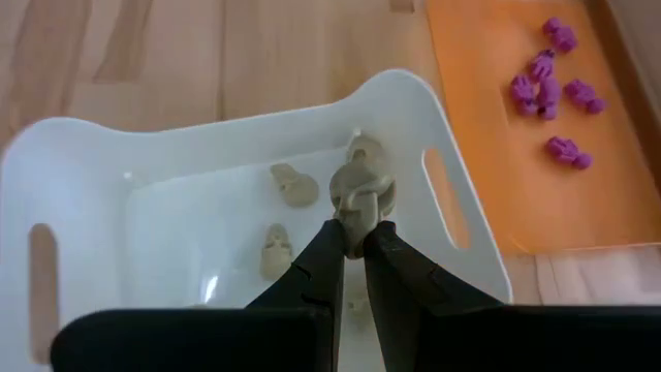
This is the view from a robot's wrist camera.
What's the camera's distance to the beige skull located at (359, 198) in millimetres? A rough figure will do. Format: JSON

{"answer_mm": 105}

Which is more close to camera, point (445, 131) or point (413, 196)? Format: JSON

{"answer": "point (445, 131)"}

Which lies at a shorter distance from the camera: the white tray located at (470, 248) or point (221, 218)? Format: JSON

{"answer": "white tray located at (470, 248)"}

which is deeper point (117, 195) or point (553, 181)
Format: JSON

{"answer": "point (553, 181)"}

